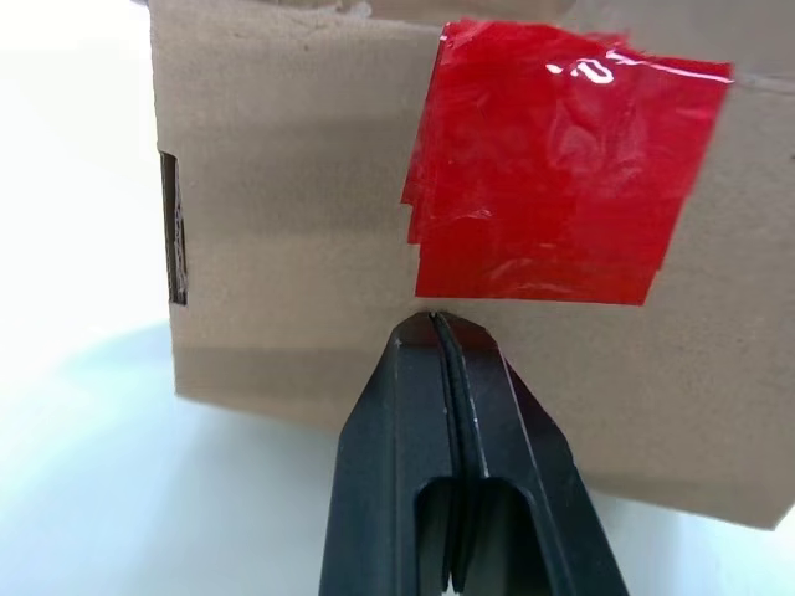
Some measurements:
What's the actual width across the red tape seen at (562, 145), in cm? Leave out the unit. 4.7
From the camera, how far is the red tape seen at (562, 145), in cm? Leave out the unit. 7.8
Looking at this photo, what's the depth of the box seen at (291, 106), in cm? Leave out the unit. 8.6
